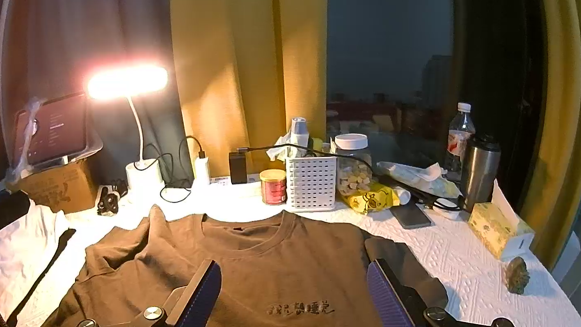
Prompt: Please work out how wide the white basket at column 309, row 176 is. No need to be exact.
Response: 95 millimeters

Prompt: Estimate the distance from the camera to the tissue box at column 505, row 242. No need to be exact.
Response: 308 millimeters

Prompt: Please determine how far apart the desk lamp at column 129, row 81 and the white basket at column 309, row 176 are. No need to be exact.
Response: 394 millimeters

